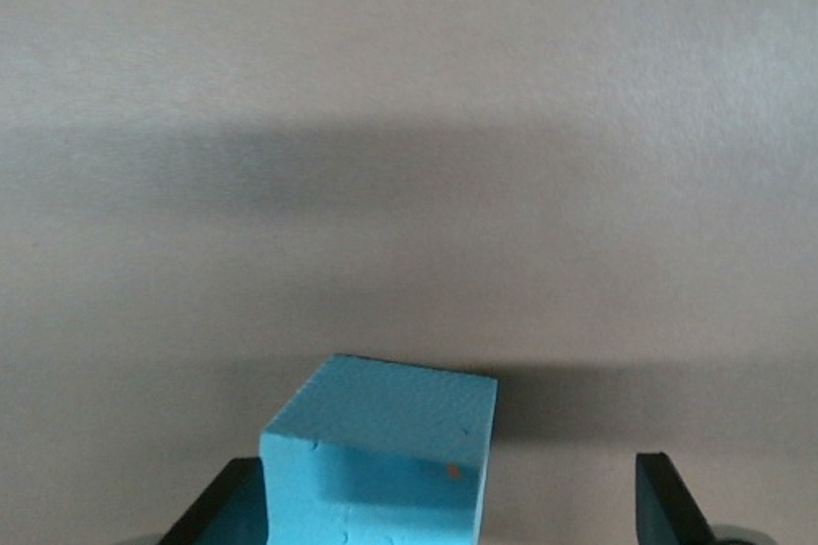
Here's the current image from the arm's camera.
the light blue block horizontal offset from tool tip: 1.9 centimetres to the left.
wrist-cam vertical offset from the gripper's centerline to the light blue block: 0.3 centimetres up.
